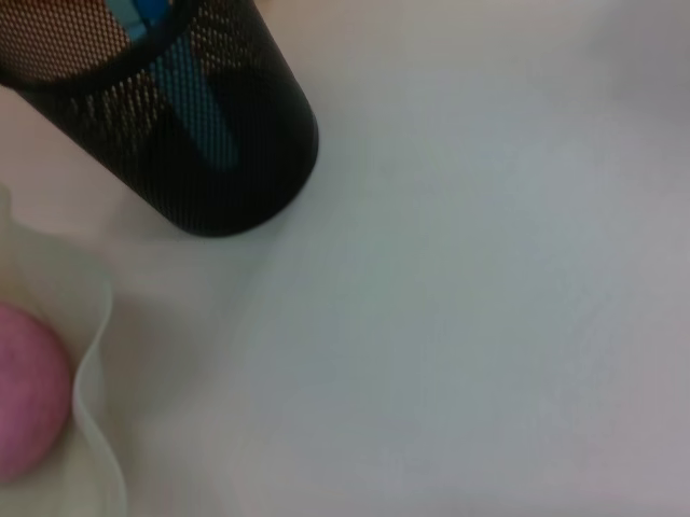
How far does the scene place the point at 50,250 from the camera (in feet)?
0.761

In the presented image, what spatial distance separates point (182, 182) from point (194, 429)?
9.2 cm

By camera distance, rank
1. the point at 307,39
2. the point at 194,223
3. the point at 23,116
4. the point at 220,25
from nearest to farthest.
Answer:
the point at 220,25
the point at 194,223
the point at 307,39
the point at 23,116

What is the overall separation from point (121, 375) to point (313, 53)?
0.163 m

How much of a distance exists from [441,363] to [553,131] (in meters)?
0.098

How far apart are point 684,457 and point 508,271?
0.078m

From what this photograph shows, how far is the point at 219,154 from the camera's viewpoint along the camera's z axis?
0.758 ft

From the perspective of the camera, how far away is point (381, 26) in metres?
0.293

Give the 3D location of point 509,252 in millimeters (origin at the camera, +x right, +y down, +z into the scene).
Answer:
(62, -3, 235)

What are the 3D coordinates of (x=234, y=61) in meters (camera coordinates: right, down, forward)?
(-0.033, -0.064, 0.211)

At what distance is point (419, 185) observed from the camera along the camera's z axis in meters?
0.256

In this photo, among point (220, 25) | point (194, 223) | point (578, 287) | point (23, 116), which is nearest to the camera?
point (220, 25)

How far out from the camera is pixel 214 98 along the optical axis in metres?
0.212

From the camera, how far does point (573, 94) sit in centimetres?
25.1

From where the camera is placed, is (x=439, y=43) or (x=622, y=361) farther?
(x=439, y=43)

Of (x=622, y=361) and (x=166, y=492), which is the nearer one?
(x=622, y=361)

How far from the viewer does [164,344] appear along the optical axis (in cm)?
26.4

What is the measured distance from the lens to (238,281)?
265 mm

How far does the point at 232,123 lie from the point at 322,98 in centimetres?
7.3

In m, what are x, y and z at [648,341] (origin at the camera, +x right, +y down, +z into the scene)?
(0.099, 0.026, 0.211)

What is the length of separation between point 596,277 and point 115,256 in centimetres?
19.6

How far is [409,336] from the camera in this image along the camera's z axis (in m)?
0.235

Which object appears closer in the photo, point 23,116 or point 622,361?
point 622,361
